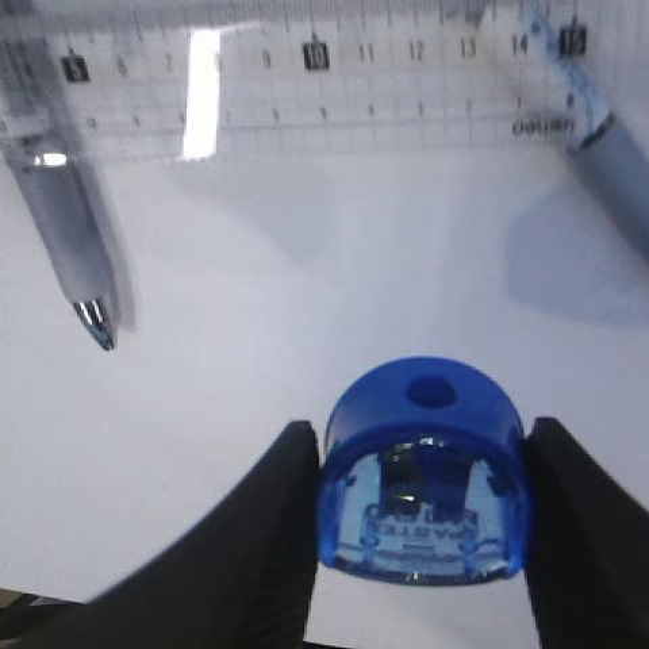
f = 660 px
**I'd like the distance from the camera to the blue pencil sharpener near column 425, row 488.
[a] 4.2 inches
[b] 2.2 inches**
[a]

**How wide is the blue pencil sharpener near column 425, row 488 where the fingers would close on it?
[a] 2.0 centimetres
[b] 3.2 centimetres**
[b]

